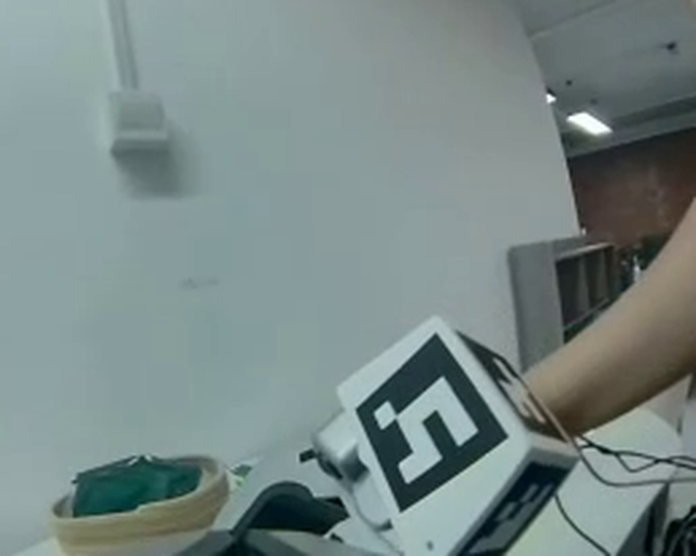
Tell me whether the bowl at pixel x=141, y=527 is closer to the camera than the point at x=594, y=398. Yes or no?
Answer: No
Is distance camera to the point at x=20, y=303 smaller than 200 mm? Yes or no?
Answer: No
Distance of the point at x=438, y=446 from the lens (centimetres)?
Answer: 14.6 cm
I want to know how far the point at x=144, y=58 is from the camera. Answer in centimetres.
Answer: 61.8 cm
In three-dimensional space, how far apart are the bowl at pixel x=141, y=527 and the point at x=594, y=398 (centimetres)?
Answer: 42.5 cm
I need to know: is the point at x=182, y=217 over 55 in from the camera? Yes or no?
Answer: No
